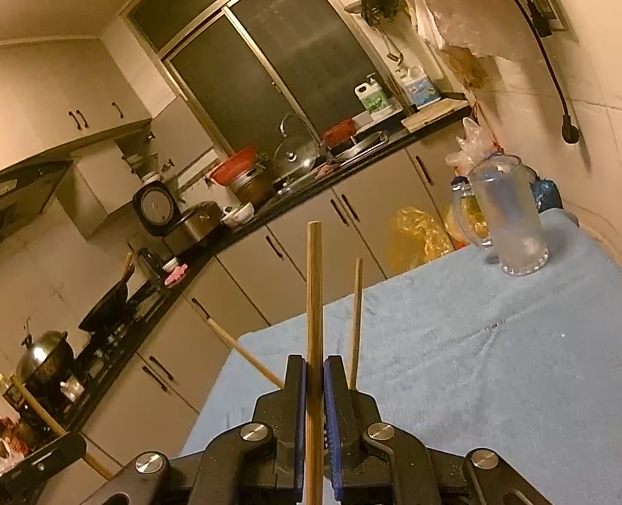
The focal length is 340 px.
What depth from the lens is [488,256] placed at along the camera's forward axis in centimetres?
48.4

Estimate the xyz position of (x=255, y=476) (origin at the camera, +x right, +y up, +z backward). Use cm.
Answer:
(-1.3, -5.1, -6.5)

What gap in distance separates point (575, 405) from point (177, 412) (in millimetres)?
1263

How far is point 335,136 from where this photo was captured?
187.6cm

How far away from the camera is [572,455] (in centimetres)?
17.8

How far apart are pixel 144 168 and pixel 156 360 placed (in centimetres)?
141.2

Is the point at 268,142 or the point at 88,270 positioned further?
the point at 268,142

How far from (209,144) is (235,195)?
418 mm

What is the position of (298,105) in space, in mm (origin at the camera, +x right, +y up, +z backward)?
(-71, 898, -1924)

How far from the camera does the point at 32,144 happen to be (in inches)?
42.69

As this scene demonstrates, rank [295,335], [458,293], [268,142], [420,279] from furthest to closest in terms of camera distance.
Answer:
[268,142] > [295,335] > [420,279] > [458,293]

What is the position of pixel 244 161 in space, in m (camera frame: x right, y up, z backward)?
(-0.373, 0.520, -1.840)

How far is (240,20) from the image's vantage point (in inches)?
67.17

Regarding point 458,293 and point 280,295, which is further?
point 280,295

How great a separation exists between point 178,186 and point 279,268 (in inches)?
40.77

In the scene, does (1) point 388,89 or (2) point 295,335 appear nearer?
(2) point 295,335

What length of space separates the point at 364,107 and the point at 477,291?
1638mm

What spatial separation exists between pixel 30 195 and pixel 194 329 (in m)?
0.983

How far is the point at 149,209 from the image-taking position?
1739 mm

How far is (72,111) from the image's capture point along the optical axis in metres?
1.366

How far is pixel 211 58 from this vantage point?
72.63 inches

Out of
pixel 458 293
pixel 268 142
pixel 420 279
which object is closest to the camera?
pixel 458 293

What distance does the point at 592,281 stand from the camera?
310mm
